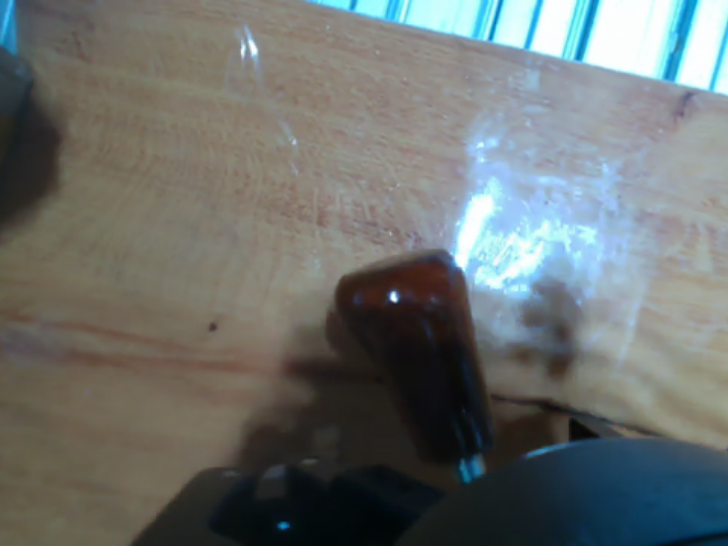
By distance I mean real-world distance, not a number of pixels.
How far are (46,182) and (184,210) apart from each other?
0.077m

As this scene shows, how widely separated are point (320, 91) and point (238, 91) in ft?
0.141

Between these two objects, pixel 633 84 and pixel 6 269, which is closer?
pixel 633 84

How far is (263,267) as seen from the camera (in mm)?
353

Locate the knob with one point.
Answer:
[414,348]

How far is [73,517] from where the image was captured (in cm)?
36.0

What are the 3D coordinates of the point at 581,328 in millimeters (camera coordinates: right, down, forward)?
(106, 27, 341)

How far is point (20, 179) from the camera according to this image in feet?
1.191

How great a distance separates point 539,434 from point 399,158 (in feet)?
0.504

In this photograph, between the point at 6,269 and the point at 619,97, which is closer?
the point at 619,97

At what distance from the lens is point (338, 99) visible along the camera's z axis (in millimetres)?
351

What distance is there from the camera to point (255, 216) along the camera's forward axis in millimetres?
354

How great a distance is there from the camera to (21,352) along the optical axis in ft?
1.190

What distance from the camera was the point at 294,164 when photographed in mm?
352

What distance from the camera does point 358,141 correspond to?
0.350 m

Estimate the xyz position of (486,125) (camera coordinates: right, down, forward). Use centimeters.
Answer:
(6.1, -7.4, 34.5)

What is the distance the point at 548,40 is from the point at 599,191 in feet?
0.261
